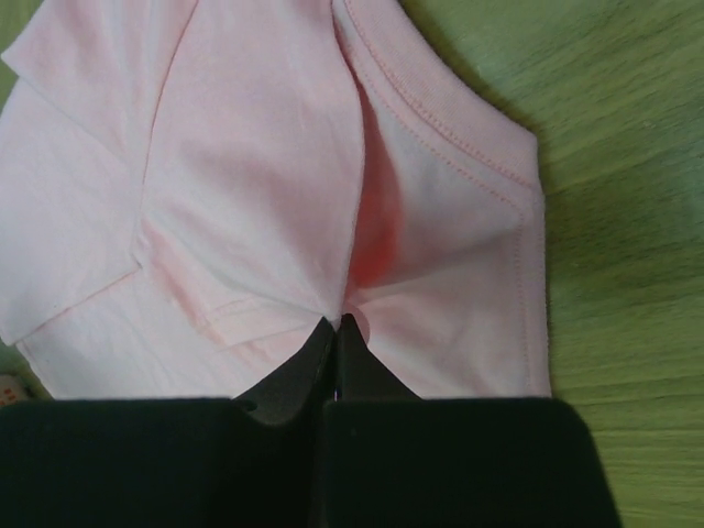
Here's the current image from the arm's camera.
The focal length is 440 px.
<question>Point (653, 361) or point (186, 372), farther from camera?</question>
<answer>point (186, 372)</answer>
<question>quick q: point (287, 411) under 10 centimeters from the cam?</question>
<answer>Yes</answer>
<question>Distance of point (417, 122) from camera < 30 centimeters?</question>
<answer>Yes</answer>
